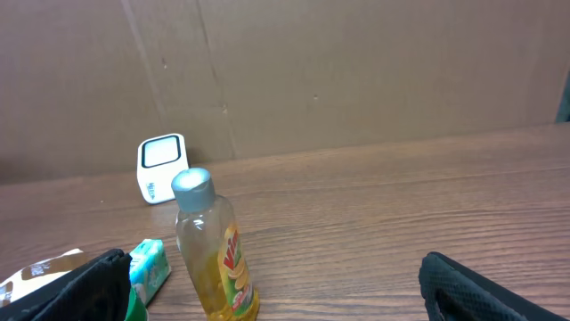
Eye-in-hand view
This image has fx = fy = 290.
Measuring the yellow bottle near (208, 242)'s sideways offset from the gripper along the camera's left-to-right axis, is it positive or negative?
Negative
In the camera's view, which way, right or left, should the yellow bottle near (208, 242) be pushed to move it away from the gripper?
Left
